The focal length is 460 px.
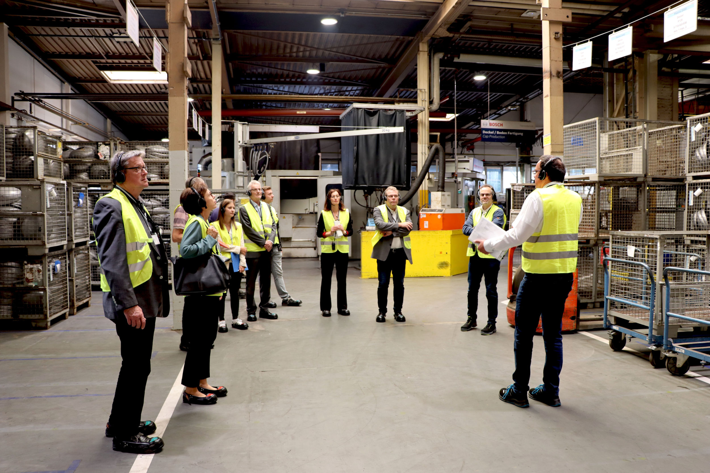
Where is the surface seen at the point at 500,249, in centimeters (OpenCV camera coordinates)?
(111, 10, 352)

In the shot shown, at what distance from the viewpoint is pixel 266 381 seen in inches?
163

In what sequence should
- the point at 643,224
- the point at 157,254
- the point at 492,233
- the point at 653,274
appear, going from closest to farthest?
the point at 157,254 → the point at 492,233 → the point at 653,274 → the point at 643,224

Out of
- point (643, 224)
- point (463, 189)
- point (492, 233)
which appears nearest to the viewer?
point (492, 233)

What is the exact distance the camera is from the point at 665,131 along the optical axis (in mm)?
6367

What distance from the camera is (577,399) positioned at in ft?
12.2

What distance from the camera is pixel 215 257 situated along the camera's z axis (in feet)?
11.7

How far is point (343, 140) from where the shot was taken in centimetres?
1119

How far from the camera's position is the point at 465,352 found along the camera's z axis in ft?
16.4

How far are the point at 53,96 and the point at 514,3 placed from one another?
11.2 m

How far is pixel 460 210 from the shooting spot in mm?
11211

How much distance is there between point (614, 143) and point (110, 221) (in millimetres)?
6722

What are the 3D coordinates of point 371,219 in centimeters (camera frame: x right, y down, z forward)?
(38, -39, 1056)

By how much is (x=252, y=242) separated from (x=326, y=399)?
10.2ft

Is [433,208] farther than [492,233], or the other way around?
[433,208]

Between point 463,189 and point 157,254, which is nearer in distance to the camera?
point 157,254

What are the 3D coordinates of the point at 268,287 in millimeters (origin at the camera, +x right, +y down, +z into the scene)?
(-1287, 755, 6895)

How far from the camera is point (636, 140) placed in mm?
6301

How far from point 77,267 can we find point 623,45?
8454mm

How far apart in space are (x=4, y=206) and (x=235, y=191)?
2987 millimetres

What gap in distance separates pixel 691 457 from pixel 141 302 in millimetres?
3516

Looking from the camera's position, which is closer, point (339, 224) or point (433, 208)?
point (339, 224)

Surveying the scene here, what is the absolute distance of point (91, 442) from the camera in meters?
3.06
